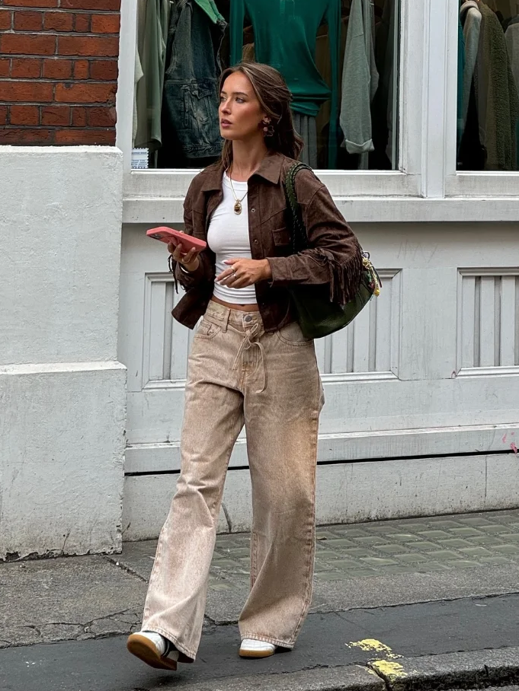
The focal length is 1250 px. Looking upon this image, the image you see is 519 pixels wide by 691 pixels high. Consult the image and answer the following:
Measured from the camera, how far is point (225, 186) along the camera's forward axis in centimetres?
450

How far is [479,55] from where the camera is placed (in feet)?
24.4

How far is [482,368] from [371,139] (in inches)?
58.1

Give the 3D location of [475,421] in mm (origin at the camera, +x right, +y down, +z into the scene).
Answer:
(1238, 434, 7136)

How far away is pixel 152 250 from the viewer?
252 inches

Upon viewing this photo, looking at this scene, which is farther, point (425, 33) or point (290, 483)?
point (425, 33)

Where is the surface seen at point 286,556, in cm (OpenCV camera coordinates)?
(10, 77, 453)

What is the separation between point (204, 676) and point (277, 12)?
4012 millimetres

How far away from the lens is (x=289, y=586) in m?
4.59

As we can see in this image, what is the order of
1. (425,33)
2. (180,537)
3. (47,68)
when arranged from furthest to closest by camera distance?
(425,33), (47,68), (180,537)

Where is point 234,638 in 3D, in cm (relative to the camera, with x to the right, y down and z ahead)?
(-10, 114, 485)

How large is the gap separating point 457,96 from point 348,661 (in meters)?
3.82

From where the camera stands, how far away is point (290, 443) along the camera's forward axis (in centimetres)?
447

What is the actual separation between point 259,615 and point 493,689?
2.95 ft

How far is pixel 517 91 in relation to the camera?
766cm

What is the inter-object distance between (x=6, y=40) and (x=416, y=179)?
245 centimetres

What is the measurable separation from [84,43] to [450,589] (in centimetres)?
306

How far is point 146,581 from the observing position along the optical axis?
18.4 ft

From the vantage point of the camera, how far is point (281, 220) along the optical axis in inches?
173

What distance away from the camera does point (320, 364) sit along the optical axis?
680cm

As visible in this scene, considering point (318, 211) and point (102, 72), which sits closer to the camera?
point (318, 211)

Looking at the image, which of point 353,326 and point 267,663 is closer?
point 267,663

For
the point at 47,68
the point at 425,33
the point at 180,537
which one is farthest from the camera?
the point at 425,33
